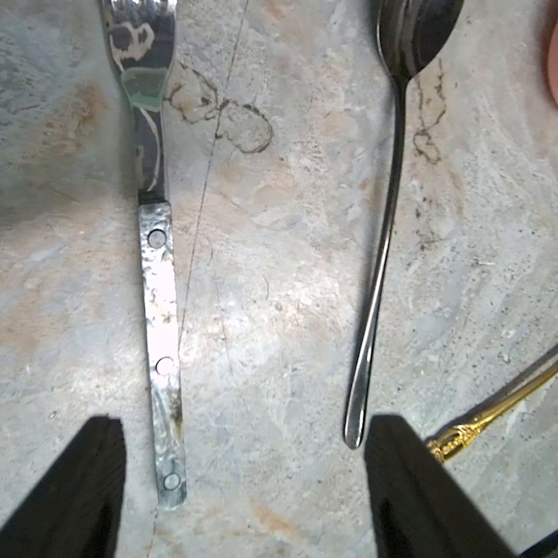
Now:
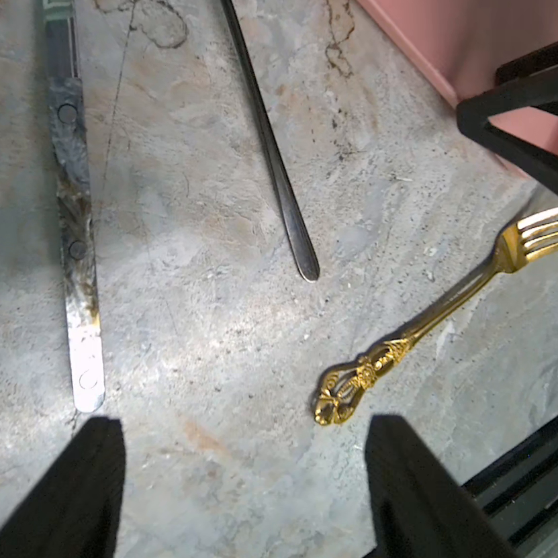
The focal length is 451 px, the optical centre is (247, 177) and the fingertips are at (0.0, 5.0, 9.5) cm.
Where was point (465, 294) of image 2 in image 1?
[543, 374]
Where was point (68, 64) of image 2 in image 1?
[157, 186]
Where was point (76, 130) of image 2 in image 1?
[164, 253]
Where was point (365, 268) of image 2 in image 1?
[440, 355]
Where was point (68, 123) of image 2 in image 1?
[158, 247]
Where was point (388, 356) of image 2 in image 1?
[457, 440]
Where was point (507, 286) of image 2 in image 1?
out of view
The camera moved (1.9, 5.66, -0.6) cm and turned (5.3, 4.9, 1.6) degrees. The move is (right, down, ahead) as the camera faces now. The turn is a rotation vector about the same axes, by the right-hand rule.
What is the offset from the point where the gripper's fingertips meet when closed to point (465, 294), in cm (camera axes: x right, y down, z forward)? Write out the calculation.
In image 1: (543, 374)
Lens distortion: small
Corrected for the turn = (543, 374) rotated by (-5.3, -4.9, -1.6) degrees = (508, 406)
Parallax in y = 406 - 294 = 112 px
Pixels from centre = 406 - 177 = 229 px
Depth = (focal length × move down - pixels from centre × move ahead) / parallax = (451 × 5.66 - 229 × (-0.6)) / 112 = (2552.66 - (-137.4)) / 112 = 2690.06 / 112 = 24.0 cm
Right of the camera ≈ 11.6 cm
Down from the camera ≈ 5.8 cm
From the fingertips = (right, down, depth) - fingertips = (11.6, 5.8, 24.0) - (0.0, 5.0, 9.5) = (11.6, 0.8, 14.5) cm
If I closed now, would that point be between the fingertips? no
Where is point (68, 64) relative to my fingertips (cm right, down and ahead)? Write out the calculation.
In image 1: (157, 186)
Lens distortion: small
Corrected for the turn = (157, 186) rotated by (-5.3, -4.9, -1.6) degrees = (116, 232)
Parallax in y = 232 - 64 = 168 px
Pixels from centre = 232 - 177 = 55 px
Depth = (focal length × move down - pixels from centre × move ahead) / parallax = (451 × 5.66 - 55 × (-0.6)) / 168 = (2552.66 - (-33)) / 168 = 2585.66 / 168 = 15.4 cm
Right of the camera ≈ -6.1 cm
Down from the camera ≈ -3.6 cm
From the fingertips = (right, down, depth) - fingertips = (-6.1, -3.6, 15.4) - (0.0, 5.0, 9.5) = (-6.1, -8.6, 5.9) cm
If I closed now, would that point be between the fingertips? no
